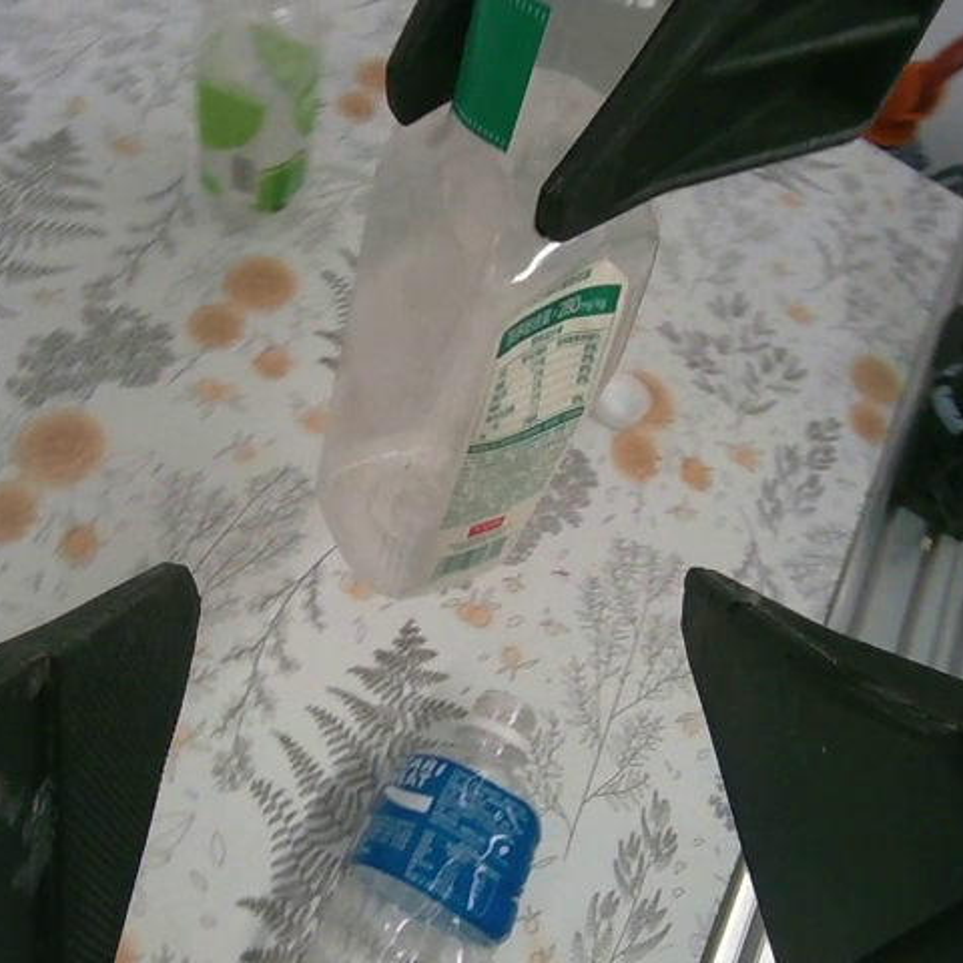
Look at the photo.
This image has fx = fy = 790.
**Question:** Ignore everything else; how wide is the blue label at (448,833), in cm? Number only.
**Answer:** 6.1

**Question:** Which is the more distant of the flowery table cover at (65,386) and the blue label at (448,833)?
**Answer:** flowery table cover

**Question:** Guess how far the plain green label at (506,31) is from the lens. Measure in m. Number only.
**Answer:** 0.138

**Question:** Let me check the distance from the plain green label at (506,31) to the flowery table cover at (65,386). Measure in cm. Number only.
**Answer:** 33.1

